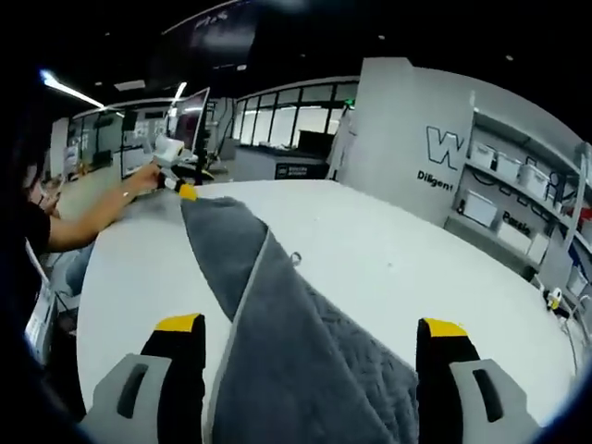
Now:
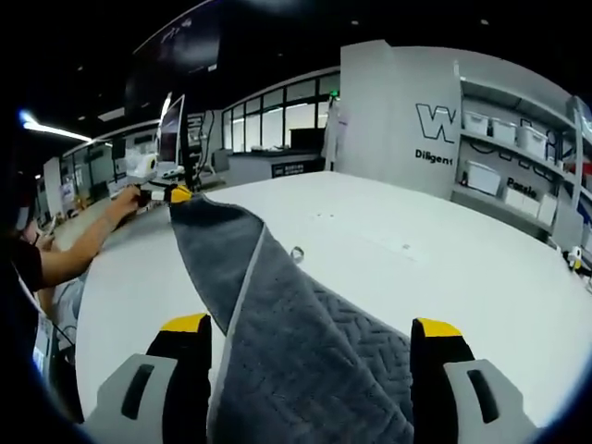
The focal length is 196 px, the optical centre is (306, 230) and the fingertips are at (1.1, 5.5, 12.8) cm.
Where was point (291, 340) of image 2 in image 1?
[288, 339]
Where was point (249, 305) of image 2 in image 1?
[253, 299]
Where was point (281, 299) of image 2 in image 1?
[281, 297]
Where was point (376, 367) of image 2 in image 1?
[355, 367]
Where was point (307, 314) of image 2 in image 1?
[301, 313]
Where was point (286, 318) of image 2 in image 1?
[284, 314]
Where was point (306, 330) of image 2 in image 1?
[301, 331]
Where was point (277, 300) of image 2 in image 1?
[277, 297]
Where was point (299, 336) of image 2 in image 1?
[294, 336]
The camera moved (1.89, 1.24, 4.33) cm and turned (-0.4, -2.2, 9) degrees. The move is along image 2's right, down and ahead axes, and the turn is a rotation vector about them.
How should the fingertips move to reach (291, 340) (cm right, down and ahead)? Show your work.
Match in image 1: (288, 339)
Lens distortion: too large to triangulate
Depth by eye ≈ 16.9 cm
Right of the camera ≈ -1.5 cm
Down from the camera ≈ 10.7 cm
From the fingertips = (right, down, depth) − fingertips = (-1.5, 10.7, 16.9) − (1.1, 5.5, 12.8) = (-2.6, 5.2, 4.1) cm
Between the fingers? no
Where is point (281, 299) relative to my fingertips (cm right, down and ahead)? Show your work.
Match in image 1: (281, 297)
Lens distortion: small
With the camera's turn undone = (281, 297) rotated by (0.4, 2.2, -9) degrees = (299, 298)
Disparity in x = 299 − 281 = 18 px
Pixels from centre = 299 − 306 = -7 px
Depth = (focal length × move right − pixels from centre × move ahead) / disparity = (196 × 1.89 − (-7) × 4.33) / 18 = (370.44 − (-30.31)) / 18 = 400.75 / 18 = 22.3 cm
Right of the camera ≈ -3.0 cm
Down from the camera ≈ 8.2 cm
From the fingertips = (right, down, depth) − fingertips = (-3.0, 8.2, 22.3) − (1.1, 5.5, 12.8) = (-4.1, 2.7, 9.5) cm
Between the fingers? no
